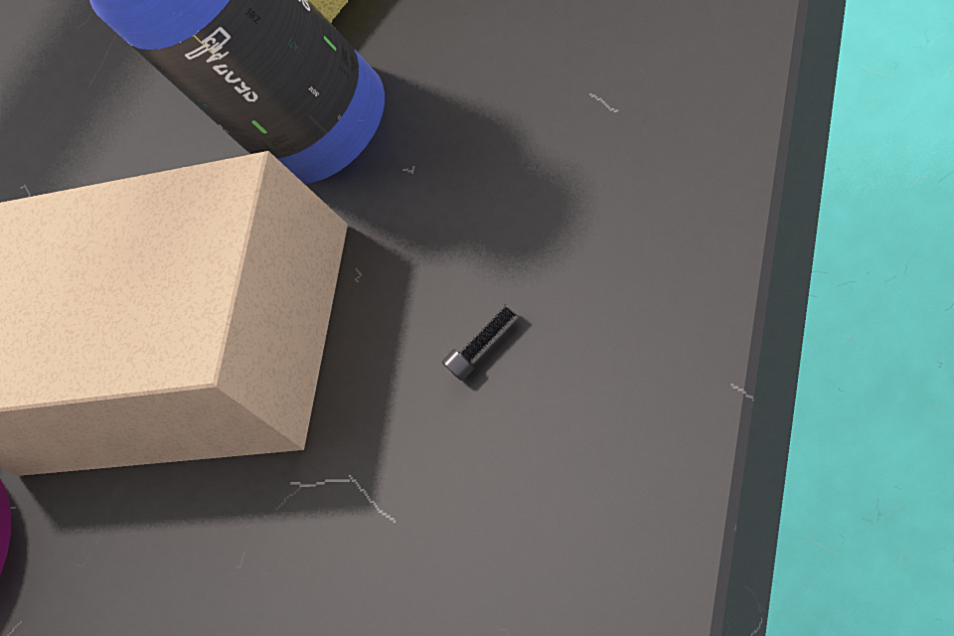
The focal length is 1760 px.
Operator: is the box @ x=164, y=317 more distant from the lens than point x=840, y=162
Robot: no
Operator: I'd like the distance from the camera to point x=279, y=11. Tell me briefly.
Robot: Roughly 0.493 m from the viewpoint.
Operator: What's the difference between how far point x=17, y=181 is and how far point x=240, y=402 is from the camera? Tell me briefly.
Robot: It's 0.144 m deeper.
